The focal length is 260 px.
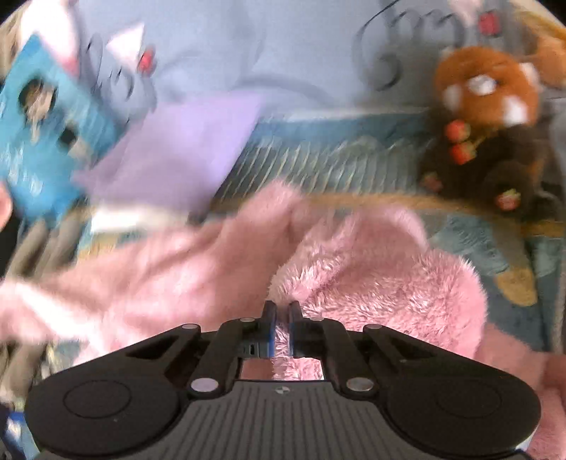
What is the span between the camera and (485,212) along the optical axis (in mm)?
230

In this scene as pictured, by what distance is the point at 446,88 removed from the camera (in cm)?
21.1

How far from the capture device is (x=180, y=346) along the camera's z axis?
0.068 meters

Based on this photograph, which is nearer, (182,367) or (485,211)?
(182,367)

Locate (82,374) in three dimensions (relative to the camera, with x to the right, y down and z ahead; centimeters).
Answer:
(-5.4, 3.5, 4.7)

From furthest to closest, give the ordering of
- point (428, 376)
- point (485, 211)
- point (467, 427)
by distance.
point (485, 211) → point (428, 376) → point (467, 427)

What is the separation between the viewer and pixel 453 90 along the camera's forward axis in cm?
20.2

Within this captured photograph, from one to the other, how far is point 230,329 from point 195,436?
0.046 meters

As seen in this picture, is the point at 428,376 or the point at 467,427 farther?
the point at 428,376

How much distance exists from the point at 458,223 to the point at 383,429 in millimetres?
272

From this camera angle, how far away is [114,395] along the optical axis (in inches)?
1.73

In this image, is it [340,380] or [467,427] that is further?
[340,380]

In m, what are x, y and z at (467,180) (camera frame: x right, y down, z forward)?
(0.209, -0.073, 0.228)

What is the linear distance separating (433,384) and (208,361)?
0.060 meters

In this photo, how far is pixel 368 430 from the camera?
0.041m

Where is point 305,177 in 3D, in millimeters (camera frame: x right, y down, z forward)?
(30, -86, 314)

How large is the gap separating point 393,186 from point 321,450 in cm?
29.9

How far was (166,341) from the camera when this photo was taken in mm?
73

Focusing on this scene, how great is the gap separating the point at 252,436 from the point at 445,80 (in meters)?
0.346

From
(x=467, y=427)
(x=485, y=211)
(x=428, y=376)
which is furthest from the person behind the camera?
(x=485, y=211)

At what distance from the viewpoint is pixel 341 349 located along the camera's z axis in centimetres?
7.0

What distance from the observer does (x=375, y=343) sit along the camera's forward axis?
7.1cm

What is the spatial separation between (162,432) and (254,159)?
0.350m
